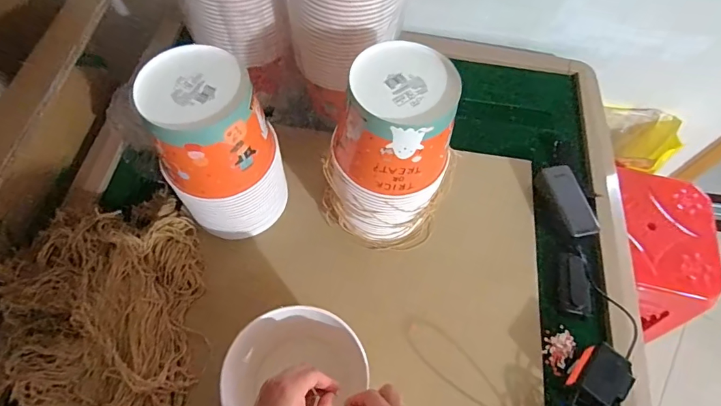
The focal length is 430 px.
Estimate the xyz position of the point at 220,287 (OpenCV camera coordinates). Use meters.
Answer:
(-0.215, 0.129, 0.661)

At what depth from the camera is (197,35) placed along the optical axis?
64.6cm

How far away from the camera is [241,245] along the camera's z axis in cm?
69.1

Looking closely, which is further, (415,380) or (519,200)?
(519,200)

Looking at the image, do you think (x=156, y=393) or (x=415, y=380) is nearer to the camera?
(x=156, y=393)

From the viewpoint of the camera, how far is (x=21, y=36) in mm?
712

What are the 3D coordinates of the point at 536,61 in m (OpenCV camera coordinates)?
(0.382, -0.307, 0.939)

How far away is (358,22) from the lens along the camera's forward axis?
584 mm

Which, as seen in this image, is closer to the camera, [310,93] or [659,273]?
[310,93]

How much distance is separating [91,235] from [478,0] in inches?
33.27

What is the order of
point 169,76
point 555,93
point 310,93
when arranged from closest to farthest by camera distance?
point 169,76, point 310,93, point 555,93

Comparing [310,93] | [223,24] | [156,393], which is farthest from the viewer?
[310,93]

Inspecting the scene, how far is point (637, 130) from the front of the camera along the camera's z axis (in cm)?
118.4

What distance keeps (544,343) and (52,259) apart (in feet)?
2.40

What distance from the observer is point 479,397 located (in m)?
0.61

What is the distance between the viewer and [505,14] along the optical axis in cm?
92.3

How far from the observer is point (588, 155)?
0.81 meters

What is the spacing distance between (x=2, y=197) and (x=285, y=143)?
0.43 m

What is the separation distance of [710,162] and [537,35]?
2.633 ft

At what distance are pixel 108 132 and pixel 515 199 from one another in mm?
722

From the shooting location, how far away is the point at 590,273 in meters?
0.69

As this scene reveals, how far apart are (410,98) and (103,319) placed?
1.600 feet

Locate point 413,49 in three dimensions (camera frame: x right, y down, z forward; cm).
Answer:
(6.4, -18.4, 51.9)
